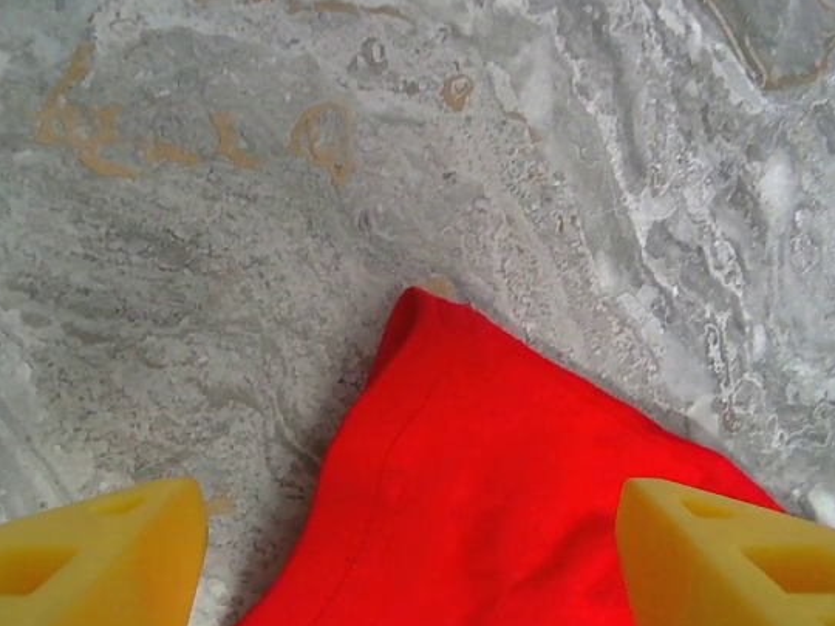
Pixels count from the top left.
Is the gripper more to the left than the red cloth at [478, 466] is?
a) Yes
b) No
a) Yes
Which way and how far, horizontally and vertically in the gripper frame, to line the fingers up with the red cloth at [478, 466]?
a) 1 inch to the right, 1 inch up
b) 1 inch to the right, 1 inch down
b) 1 inch to the right, 1 inch down
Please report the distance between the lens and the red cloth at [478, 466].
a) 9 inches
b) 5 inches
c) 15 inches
b) 5 inches
